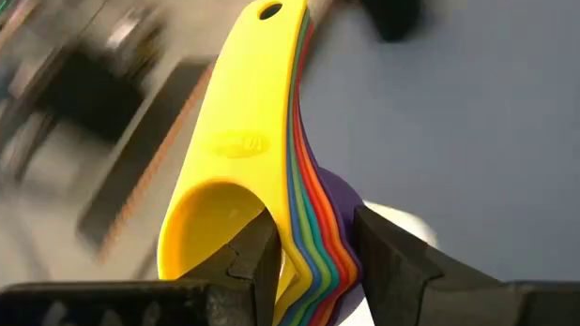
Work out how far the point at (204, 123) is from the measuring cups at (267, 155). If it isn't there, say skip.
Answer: 3.1 cm
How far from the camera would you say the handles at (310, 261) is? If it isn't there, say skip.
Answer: 9.0 cm
